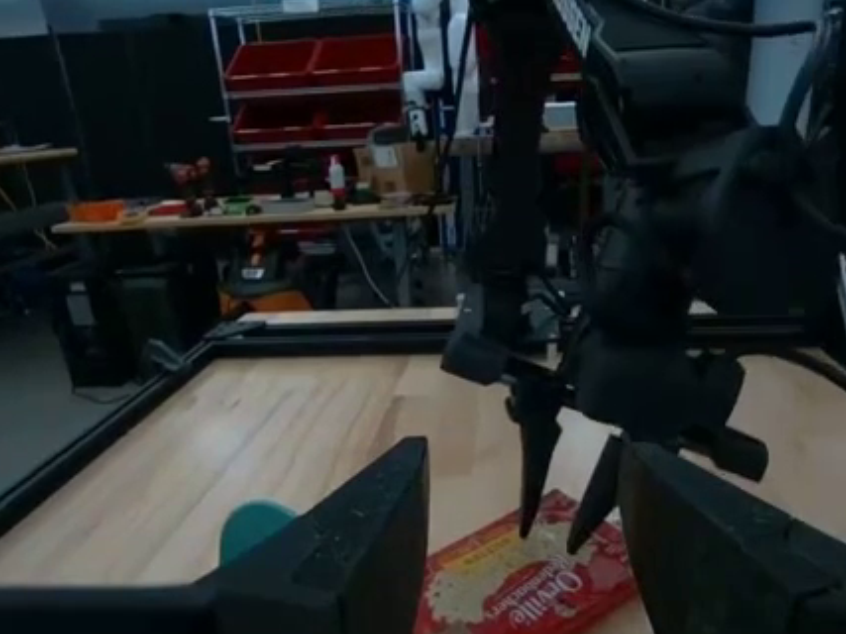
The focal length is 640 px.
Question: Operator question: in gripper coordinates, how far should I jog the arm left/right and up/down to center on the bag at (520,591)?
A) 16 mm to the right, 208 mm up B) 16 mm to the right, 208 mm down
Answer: B

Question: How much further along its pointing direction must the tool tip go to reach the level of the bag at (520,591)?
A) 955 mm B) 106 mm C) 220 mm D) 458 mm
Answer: C

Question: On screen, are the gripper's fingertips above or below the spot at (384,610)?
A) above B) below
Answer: A

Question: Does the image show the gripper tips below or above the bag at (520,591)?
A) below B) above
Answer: B

